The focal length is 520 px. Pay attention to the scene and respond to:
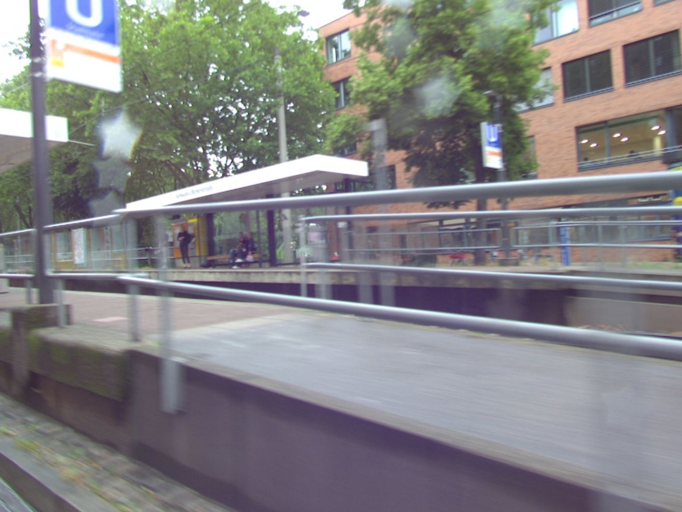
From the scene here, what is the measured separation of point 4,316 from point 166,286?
50.3 ft

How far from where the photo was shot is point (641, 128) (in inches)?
1069

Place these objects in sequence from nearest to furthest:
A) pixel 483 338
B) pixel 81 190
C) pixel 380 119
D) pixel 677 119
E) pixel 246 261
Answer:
pixel 380 119 → pixel 483 338 → pixel 246 261 → pixel 677 119 → pixel 81 190

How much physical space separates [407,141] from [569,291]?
1084cm

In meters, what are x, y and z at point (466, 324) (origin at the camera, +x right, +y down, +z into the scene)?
(2.48, 1.33, 10.44)

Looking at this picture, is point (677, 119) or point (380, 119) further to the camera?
point (677, 119)

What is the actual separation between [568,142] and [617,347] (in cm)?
2163

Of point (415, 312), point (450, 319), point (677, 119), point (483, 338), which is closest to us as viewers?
point (483, 338)

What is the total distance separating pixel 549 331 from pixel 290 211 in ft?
58.5

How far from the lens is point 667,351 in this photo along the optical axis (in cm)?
791

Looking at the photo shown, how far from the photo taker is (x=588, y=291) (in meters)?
10.1

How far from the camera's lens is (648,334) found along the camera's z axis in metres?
8.44

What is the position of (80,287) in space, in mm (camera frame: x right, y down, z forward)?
(-13105, 1536, 25237)

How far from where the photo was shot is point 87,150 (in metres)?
25.6

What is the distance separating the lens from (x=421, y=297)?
12.6 meters

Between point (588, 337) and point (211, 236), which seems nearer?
point (588, 337)

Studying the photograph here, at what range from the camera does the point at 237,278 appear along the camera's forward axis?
52.5ft

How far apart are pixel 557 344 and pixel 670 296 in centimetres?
296

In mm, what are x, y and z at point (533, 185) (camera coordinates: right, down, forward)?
(10064, -3572, 27586)

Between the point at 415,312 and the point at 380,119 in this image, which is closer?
the point at 380,119

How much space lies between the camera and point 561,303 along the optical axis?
1059cm

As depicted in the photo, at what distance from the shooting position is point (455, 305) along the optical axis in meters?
12.0

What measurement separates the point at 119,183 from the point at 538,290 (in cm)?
2694
